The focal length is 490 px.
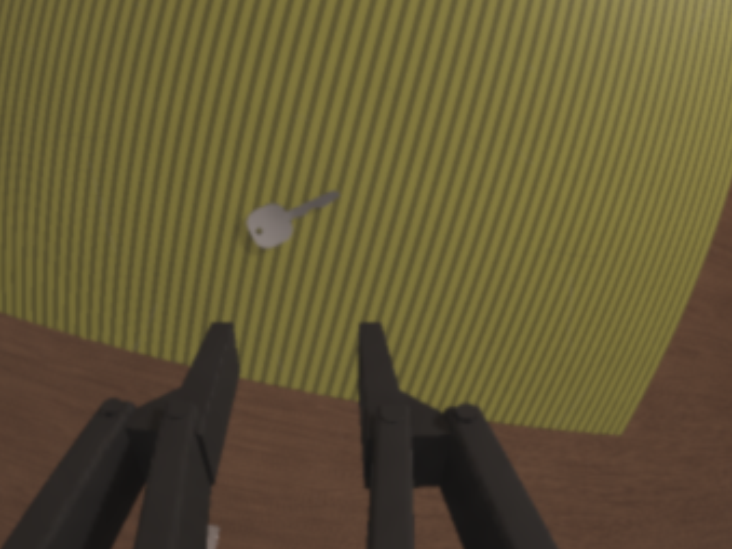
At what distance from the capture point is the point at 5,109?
232mm

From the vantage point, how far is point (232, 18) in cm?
23.3

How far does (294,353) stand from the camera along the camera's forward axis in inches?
11.97

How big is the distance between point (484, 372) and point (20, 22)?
0.373m

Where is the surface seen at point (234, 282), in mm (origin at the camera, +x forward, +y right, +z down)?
(284, -78, 5)

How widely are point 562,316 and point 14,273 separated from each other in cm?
36.8

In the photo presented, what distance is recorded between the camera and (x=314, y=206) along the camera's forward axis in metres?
0.270

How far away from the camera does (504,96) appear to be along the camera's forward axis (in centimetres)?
26.2

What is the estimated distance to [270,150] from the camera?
26.0cm

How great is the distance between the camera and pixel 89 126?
0.798 ft

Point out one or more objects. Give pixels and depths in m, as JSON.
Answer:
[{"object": "key", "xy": [281, 219], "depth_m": 0.270}]

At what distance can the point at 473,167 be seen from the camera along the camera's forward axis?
0.900 ft

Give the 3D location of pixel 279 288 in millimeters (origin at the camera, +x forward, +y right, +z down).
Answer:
(288, -51, 8)
